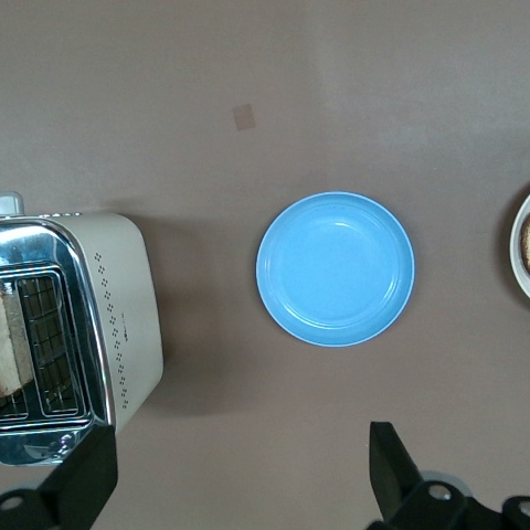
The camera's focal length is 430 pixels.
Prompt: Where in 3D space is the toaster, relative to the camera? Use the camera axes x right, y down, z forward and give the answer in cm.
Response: -18.4, 0.1, 39.6

